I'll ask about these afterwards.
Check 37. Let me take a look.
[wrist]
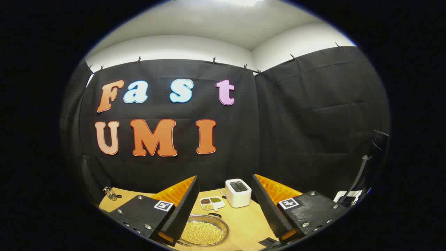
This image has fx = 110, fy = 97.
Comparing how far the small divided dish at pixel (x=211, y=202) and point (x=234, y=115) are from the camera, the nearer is the small divided dish at pixel (x=211, y=202).
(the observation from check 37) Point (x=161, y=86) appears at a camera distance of 77 cm.
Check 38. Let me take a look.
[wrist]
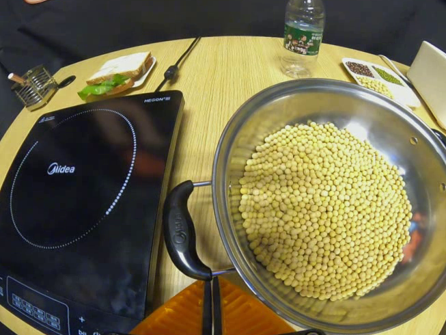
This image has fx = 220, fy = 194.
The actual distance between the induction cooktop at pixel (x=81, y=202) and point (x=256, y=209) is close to 17 cm.
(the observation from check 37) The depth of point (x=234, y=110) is 102 cm.
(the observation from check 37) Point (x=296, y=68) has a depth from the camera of 69 cm.
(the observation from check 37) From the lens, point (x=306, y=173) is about 59 cm away.
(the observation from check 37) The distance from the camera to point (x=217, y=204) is 57 cm.
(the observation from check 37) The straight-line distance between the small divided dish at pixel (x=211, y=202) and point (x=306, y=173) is 72 cm.
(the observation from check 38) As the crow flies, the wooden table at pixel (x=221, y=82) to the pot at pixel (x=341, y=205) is 29 cm.
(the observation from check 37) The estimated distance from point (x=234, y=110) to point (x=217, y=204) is 90 cm.
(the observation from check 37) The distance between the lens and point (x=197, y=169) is 84 cm.
